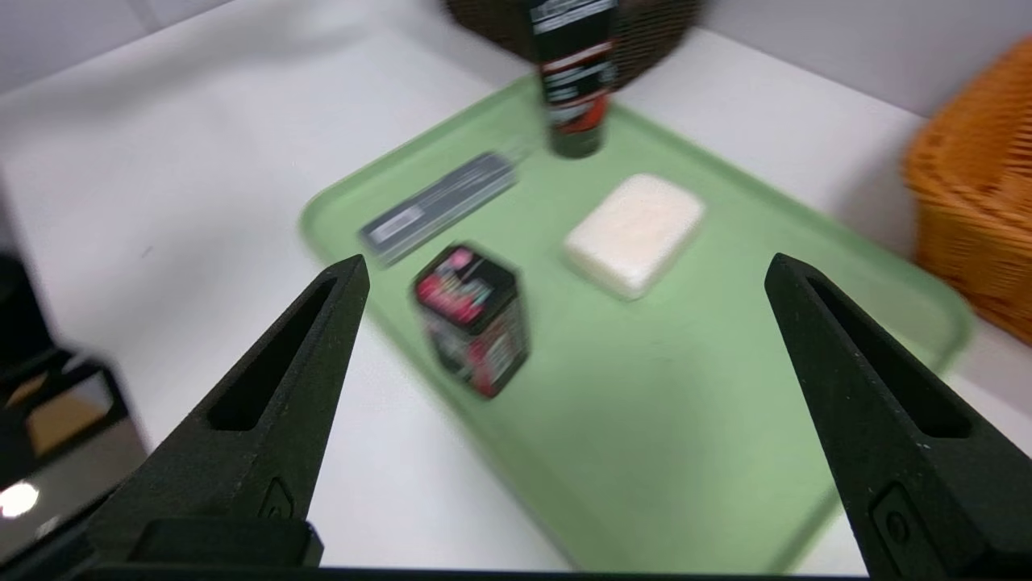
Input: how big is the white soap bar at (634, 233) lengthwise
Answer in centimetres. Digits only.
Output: 8.9
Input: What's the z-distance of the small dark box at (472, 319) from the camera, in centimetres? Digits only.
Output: 24.1
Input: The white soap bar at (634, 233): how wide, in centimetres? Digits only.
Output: 6.2
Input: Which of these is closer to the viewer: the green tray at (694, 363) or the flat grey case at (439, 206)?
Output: green tray
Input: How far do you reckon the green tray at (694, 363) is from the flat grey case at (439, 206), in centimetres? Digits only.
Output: 20.5
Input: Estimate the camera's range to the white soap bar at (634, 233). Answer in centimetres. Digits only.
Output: 33.5
